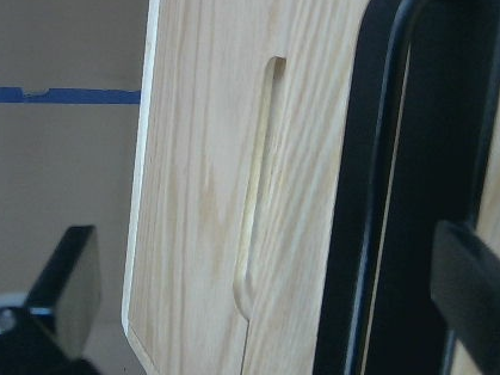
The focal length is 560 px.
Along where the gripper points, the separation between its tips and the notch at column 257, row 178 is 0.088 meters.
